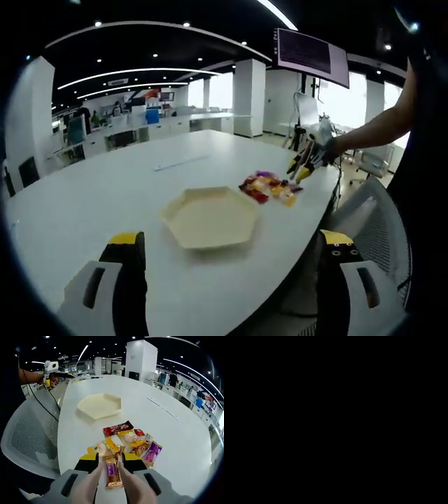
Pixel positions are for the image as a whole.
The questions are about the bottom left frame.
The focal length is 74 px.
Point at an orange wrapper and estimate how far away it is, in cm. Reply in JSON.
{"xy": [111, 445], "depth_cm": 17.7}
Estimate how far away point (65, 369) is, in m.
4.45
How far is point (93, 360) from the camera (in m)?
4.83
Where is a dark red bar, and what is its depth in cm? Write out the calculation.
Pixel: (117, 428)
Edges: (103, 433), (131, 424)
Size in the image = √((131 − 103)² + (433 − 424)²) = 29 px
Physical size ≈ 9.9 cm
Depth = focal length × physical size / size in the image = 74 × 9.9 / 29 = 25.3 cm
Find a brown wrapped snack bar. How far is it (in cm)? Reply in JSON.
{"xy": [112, 473], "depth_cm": 12.5}
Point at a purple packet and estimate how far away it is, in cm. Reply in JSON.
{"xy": [152, 453], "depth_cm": 16.0}
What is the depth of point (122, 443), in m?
0.20
